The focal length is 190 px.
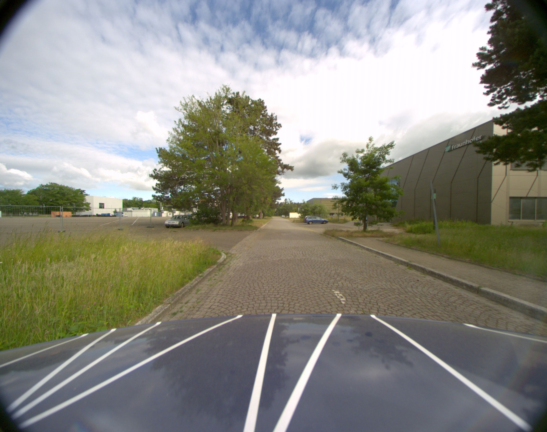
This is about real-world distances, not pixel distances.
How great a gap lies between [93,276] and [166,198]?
23464 millimetres

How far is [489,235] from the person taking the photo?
43.2 feet

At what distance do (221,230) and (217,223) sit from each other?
133 inches

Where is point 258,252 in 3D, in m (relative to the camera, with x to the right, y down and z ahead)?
(-0.71, 1.53, 8.68)

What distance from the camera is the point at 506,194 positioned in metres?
17.1

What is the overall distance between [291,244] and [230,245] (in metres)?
3.38

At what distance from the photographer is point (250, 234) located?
1714 cm

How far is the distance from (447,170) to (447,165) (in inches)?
25.4

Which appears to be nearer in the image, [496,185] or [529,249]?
[529,249]

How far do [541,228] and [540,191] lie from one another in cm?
363

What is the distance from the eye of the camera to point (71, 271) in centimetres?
330

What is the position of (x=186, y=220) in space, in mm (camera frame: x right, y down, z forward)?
(-10032, 250, 21827)

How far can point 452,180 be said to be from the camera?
21.1 meters

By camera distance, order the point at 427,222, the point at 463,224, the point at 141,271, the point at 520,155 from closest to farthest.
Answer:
the point at 141,271 < the point at 520,155 < the point at 463,224 < the point at 427,222

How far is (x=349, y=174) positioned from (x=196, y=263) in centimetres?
1461

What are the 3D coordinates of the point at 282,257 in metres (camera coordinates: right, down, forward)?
(0.31, 1.52, 7.41)

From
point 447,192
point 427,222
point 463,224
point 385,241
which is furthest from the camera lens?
point 447,192

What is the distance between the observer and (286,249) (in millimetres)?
9294

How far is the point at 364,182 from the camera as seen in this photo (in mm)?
15659

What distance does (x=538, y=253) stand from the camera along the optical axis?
6.23 meters

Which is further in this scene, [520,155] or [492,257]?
[520,155]

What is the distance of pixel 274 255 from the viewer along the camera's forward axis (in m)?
7.65

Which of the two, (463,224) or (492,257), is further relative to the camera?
(463,224)
